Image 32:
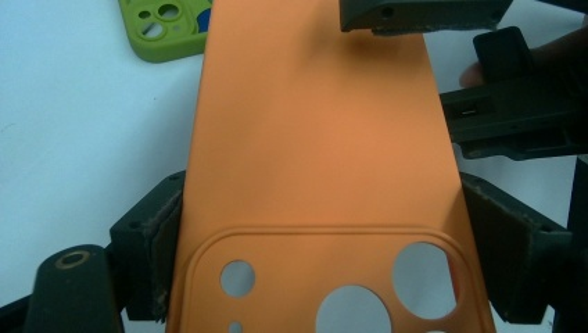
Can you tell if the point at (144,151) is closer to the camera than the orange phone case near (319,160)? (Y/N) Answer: N
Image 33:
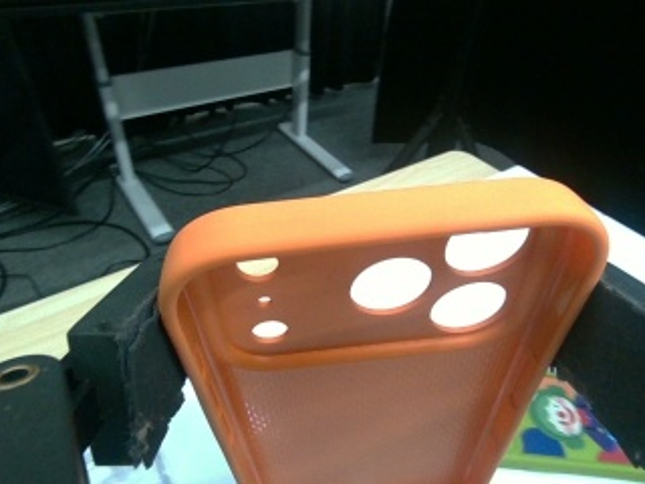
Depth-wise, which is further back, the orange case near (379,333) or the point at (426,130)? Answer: point at (426,130)
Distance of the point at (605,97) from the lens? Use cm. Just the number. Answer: 97.9
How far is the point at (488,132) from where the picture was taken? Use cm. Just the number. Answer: 144.2
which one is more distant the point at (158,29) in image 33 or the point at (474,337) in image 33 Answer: point at (158,29) in image 33
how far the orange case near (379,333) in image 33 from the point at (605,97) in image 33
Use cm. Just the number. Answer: 115.1
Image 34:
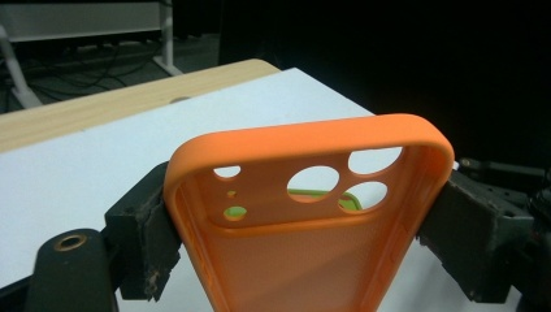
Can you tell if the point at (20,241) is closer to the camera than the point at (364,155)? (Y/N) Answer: Y
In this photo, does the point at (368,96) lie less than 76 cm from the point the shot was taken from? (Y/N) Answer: N
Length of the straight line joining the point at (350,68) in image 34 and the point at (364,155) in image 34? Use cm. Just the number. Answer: 72.9
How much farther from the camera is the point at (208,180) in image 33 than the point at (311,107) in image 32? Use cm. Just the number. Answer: 160.3
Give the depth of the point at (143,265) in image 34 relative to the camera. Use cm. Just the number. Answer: 6.6
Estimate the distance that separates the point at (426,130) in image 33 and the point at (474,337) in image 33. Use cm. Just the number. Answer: 162.5
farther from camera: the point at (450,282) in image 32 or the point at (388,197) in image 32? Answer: point at (450,282) in image 32
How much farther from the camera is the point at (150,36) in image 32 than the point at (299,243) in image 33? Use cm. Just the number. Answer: 11.9
